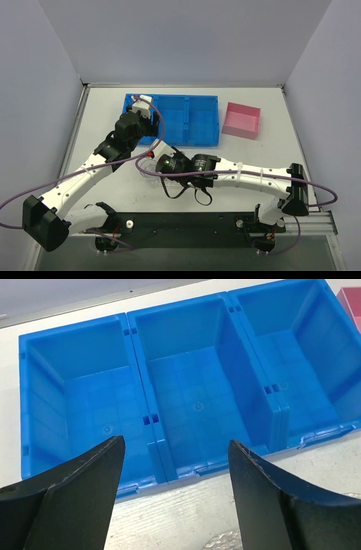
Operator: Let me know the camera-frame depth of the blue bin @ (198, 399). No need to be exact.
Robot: About 0.43 metres from the camera.
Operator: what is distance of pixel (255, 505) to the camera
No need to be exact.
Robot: Looks like 0.09 metres.
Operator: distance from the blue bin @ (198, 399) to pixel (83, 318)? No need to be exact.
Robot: Estimated: 0.30 metres.
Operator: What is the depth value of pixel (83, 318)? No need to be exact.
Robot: Roughly 0.52 metres from the viewpoint.
